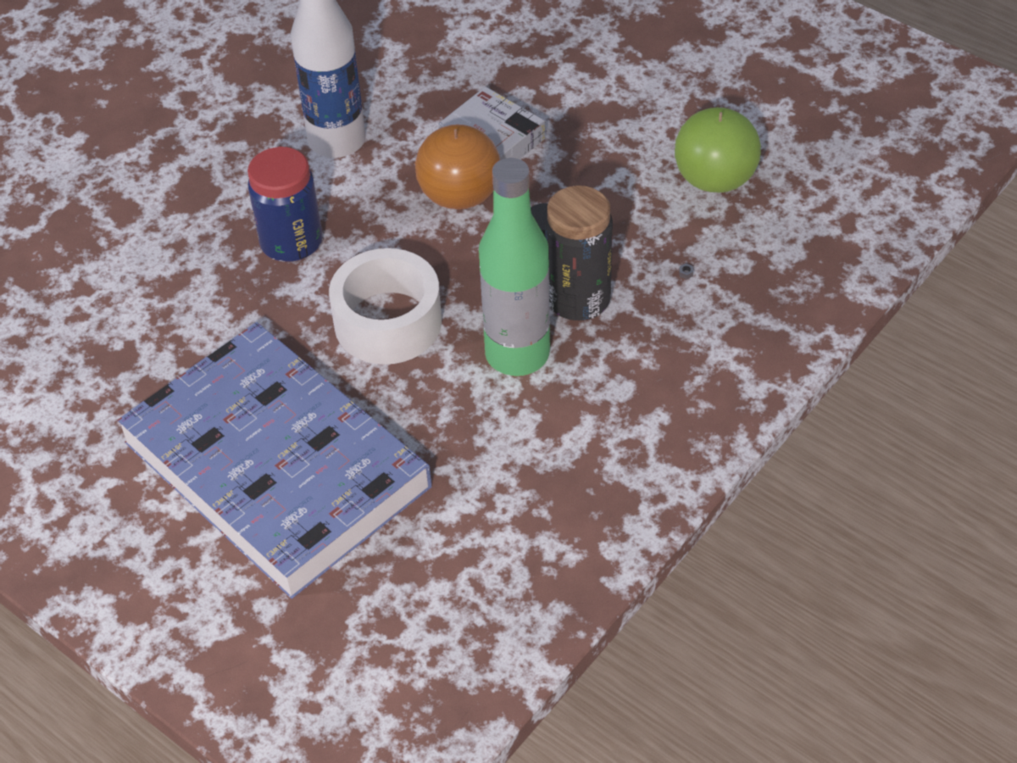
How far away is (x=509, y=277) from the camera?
1.491 m

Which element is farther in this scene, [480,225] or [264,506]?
[480,225]

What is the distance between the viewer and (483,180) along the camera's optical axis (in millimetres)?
1683

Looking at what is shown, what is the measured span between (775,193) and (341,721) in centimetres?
69.8

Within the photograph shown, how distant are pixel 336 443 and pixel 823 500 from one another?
1227 millimetres

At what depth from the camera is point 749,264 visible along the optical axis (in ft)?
5.489

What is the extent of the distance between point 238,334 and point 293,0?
1.689ft

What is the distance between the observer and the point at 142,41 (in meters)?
1.902

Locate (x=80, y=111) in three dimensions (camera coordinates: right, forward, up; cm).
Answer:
(-45.0, 183.5, 28.4)

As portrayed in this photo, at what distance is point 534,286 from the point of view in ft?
4.946

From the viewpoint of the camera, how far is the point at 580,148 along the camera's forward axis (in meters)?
1.779

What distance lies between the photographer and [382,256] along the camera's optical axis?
1.627 meters

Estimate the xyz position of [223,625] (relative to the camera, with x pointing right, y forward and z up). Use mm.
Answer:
(-235, 1439, -201)

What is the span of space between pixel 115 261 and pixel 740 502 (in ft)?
3.839

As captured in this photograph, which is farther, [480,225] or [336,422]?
[480,225]

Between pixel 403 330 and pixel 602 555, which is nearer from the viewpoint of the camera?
pixel 602 555

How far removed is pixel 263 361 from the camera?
5.154 ft
